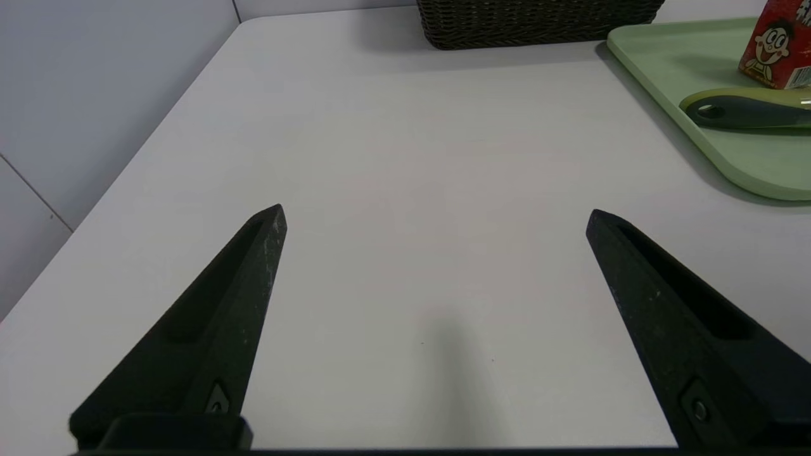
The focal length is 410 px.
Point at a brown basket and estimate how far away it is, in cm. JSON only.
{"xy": [466, 24], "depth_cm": 41.4}
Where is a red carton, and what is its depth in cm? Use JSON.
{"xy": [775, 62], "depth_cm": 32.6}
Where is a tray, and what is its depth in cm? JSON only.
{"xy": [680, 56], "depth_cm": 38.8}
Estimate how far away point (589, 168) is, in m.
0.28
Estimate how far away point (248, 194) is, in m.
0.29
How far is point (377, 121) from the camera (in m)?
0.34
